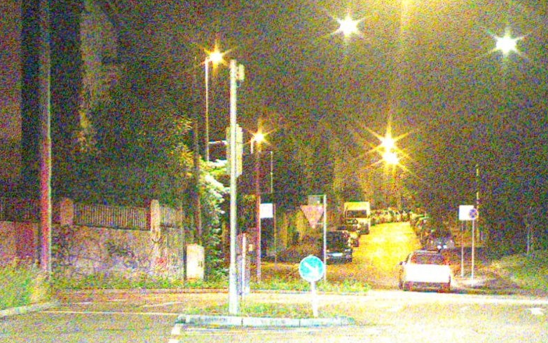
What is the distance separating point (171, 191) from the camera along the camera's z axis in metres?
74.2

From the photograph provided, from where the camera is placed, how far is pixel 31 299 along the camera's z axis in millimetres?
42492

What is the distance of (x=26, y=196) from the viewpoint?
6898 centimetres

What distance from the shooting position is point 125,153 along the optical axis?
7716cm

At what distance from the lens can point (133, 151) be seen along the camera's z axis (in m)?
77.0

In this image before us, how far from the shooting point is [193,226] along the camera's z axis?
74642 mm

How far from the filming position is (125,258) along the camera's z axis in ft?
234

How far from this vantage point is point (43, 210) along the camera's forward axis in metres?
69.4

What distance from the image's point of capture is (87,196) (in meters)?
70.4
